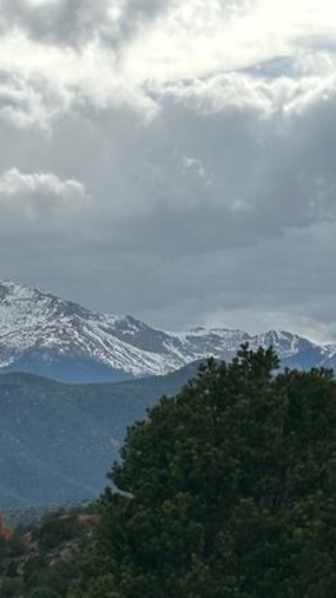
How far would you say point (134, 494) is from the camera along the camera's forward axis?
5795 cm

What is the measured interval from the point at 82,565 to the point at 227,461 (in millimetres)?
7407

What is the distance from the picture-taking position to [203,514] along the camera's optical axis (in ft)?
183

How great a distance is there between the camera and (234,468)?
5537 cm

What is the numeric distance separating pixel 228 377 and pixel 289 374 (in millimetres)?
2357

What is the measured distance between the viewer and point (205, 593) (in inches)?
2083

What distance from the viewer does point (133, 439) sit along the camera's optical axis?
58.4 m

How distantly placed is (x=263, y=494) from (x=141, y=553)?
491 centimetres

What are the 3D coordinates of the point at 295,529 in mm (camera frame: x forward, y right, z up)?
(52162, 4297, -7781)

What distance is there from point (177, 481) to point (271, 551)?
494 centimetres

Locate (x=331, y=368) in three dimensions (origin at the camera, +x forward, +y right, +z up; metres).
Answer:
(61.67, 6.54, -2.80)

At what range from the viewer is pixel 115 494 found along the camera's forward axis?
2303 inches

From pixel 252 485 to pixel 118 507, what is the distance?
17.1 feet

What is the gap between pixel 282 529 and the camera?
5338 centimetres

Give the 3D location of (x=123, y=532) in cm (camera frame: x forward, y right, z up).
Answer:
(5652, -163, -855)

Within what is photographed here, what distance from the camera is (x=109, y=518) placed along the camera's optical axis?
57.4m

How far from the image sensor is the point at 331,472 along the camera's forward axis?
5542 cm

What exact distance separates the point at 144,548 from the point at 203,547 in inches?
84.8
